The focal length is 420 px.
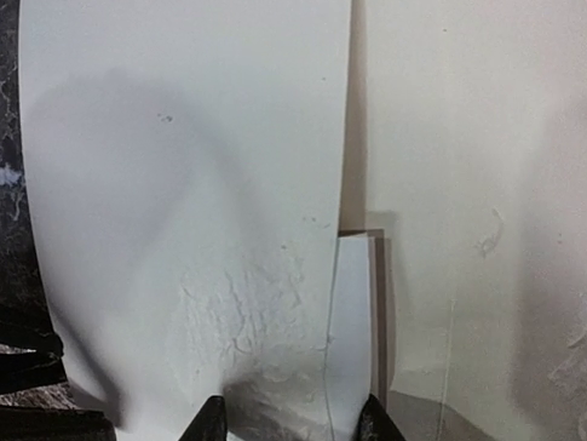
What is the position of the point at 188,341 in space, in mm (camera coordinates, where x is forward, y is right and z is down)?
(98, -26, 30)

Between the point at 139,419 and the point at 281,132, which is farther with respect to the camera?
the point at 139,419

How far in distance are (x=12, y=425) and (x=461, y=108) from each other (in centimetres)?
12.4

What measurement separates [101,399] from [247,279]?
0.235 ft

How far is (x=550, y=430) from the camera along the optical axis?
82 millimetres

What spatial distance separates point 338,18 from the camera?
3.09 inches

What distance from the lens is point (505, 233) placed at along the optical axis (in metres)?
0.076

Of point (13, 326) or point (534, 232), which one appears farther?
point (13, 326)

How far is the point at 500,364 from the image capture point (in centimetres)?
8.1

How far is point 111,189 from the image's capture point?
9.9cm

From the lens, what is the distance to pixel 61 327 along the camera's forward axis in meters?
0.116

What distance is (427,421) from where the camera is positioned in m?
0.089

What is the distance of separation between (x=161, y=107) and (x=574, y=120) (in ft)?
0.298

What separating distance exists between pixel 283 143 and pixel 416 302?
0.043 m

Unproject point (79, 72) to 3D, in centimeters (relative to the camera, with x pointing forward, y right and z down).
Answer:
(9.7, -5.8, -4.0)

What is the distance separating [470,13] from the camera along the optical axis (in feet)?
0.232

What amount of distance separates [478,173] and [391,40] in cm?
3.2

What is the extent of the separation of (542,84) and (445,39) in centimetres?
2.2

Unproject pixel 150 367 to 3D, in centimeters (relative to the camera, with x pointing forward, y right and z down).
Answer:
(10.4, -3.9, 4.0)

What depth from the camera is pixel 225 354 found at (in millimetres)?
96
